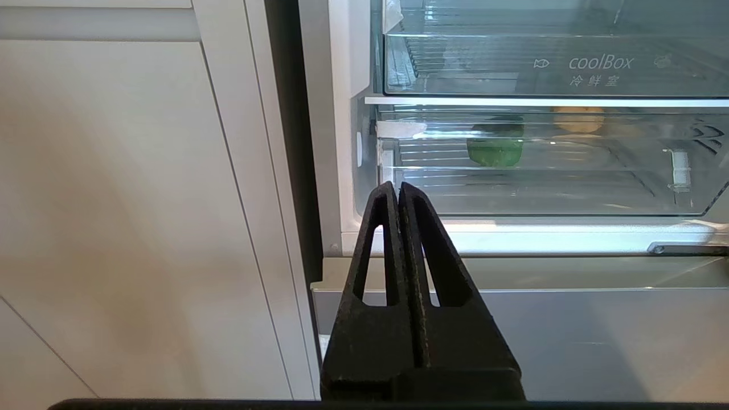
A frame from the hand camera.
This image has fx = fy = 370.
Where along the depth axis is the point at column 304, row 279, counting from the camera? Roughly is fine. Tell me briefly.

614 mm, roughly.

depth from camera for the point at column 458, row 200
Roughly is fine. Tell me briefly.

561 mm or so.

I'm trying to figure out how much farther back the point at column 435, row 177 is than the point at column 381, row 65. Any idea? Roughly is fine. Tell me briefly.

Looks like 99 mm.

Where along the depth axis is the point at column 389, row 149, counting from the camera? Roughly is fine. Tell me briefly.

Somewhere near 505 mm.

